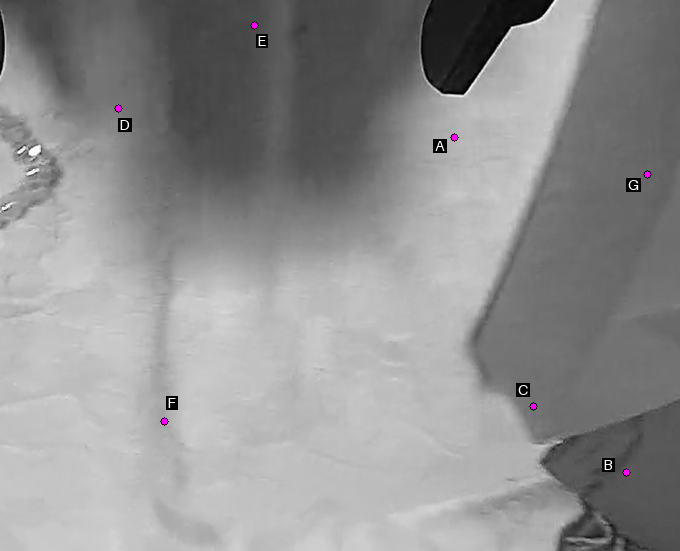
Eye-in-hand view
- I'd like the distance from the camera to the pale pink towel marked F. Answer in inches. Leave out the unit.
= 10.4
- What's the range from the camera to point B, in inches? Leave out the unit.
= 17.8
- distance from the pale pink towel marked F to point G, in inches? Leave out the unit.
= 8.5
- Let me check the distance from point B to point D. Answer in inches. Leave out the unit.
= 18.1
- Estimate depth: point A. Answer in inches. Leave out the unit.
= 8.6
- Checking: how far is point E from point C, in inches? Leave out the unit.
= 7.3
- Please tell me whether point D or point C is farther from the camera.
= point C
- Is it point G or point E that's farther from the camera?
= point G
